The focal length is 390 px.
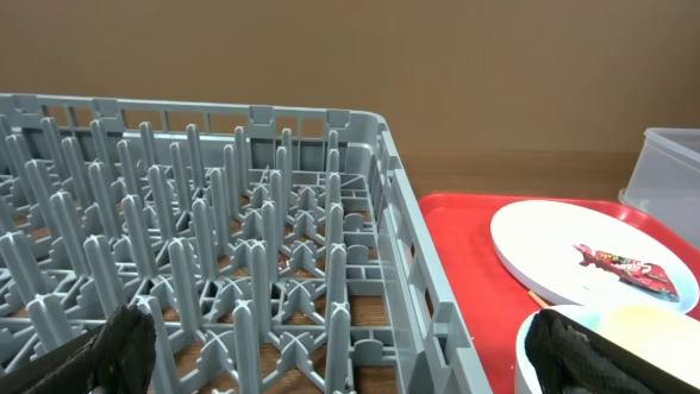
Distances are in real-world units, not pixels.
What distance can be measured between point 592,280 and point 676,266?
0.09 metres

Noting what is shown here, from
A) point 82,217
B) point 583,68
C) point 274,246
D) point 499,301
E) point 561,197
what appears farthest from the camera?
point 583,68

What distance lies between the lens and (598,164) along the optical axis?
0.65 meters

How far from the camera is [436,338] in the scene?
21.4cm

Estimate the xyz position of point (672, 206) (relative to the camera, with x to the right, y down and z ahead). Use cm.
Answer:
(38.5, 1.1, 46.3)

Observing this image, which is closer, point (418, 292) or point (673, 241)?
point (418, 292)

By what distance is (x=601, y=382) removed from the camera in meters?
0.07

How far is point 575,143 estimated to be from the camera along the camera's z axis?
0.69m

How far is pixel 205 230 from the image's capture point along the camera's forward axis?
0.982 feet

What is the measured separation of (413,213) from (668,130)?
0.43 m

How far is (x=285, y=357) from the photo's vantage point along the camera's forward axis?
10.07 inches

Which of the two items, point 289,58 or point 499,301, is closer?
point 499,301

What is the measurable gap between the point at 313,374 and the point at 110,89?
0.52 metres

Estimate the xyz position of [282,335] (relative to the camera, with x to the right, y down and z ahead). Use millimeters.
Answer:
(-47, 96, 269)

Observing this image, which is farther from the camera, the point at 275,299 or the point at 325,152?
the point at 325,152

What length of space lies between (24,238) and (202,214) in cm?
11.0

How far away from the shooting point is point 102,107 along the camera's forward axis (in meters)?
0.46

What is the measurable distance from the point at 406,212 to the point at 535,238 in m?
0.22

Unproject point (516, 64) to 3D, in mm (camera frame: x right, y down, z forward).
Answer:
(260, -207, 605)

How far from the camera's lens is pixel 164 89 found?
0.56 meters

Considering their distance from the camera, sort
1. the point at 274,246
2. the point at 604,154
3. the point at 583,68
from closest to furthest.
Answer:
the point at 274,246 < the point at 583,68 < the point at 604,154

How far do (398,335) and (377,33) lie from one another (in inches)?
17.19

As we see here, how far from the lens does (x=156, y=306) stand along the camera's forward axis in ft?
0.67
